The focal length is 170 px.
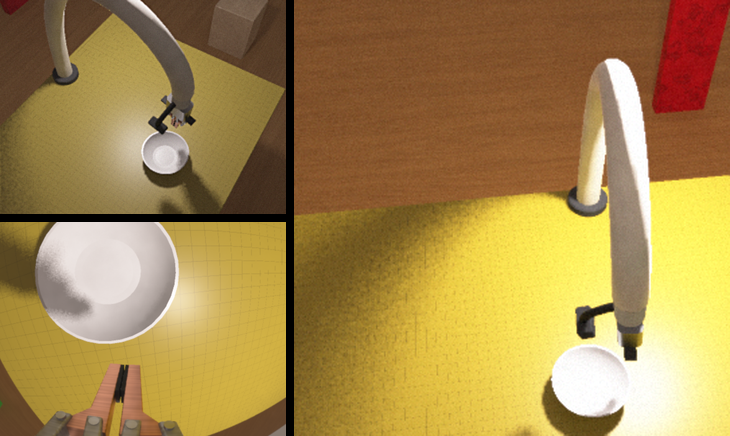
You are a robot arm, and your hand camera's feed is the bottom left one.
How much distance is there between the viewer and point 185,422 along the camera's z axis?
313 mm

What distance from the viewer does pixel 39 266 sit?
0.127 metres

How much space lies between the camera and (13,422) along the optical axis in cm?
148.4

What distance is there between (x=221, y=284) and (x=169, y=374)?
150 mm

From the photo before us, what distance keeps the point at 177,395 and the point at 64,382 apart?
186 mm

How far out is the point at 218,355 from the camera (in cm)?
24.4

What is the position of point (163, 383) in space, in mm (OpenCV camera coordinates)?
(32, 85, 250)

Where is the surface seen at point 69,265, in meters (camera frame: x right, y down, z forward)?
(-0.079, -0.067, 0.157)

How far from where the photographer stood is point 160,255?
151 millimetres

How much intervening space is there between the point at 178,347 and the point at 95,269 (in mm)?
148

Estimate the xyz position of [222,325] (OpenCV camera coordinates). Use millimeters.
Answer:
(115, -4, 222)

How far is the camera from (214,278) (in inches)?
7.53

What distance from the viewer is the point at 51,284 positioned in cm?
14.6

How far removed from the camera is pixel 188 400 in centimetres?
28.0

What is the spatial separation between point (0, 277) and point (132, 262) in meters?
0.175

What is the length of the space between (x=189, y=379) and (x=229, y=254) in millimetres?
199

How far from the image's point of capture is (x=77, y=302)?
17.2cm
